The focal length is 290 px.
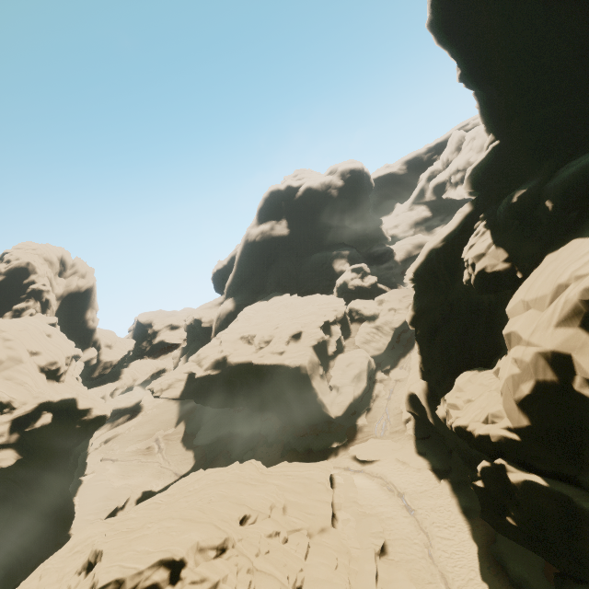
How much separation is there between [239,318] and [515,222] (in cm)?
4841

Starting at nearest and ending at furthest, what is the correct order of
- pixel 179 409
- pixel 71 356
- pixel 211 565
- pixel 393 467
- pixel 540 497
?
pixel 540 497 → pixel 211 565 → pixel 393 467 → pixel 71 356 → pixel 179 409

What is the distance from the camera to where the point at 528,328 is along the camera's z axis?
1347 centimetres

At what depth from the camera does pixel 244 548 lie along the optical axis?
16.9m

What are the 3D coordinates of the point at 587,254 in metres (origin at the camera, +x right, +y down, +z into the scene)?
(12.12, -1.66, 12.18)

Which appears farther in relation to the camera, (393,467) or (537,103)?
(393,467)

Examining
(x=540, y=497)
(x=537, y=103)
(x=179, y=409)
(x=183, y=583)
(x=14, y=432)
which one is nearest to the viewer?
(x=540, y=497)

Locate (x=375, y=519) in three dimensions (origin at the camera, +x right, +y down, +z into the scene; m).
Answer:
(6.40, 17.68, 23.14)

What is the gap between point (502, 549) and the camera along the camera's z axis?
1877 centimetres

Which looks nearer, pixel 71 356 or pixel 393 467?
pixel 393 467

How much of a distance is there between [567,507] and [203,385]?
1796 inches

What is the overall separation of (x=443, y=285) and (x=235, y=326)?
3914 centimetres

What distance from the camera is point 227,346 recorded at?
4925cm

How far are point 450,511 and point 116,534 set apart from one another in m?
23.8

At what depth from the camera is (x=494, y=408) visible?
49.5 feet

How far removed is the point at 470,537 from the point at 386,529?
5814mm

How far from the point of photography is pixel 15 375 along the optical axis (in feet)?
133

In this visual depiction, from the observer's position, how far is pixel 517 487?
13.0 metres

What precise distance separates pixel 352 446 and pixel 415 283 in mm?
20484

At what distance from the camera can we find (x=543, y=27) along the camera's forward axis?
1544 centimetres

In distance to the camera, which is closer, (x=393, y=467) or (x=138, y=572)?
(x=138, y=572)

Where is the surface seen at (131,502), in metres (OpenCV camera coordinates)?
(-26.59, 33.78, 47.94)

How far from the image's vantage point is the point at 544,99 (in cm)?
1700
